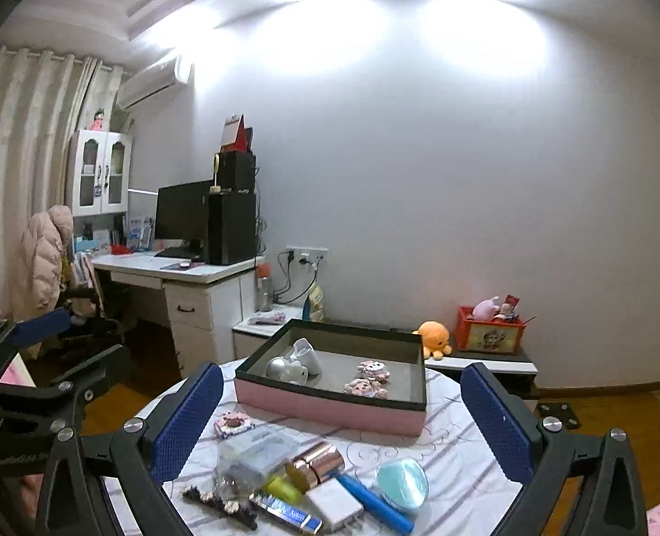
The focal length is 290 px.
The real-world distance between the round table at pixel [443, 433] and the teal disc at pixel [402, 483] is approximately 130 millimeters.
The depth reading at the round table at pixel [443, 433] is 320 millimeters.
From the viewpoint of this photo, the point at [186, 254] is 1546 millimeters away.
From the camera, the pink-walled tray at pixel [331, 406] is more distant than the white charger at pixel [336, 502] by 140 millimeters.
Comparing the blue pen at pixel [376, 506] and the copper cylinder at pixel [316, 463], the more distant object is the copper cylinder.
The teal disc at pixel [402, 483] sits 220 millimeters from the camera.
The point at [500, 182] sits 1208 millimeters from the camera.
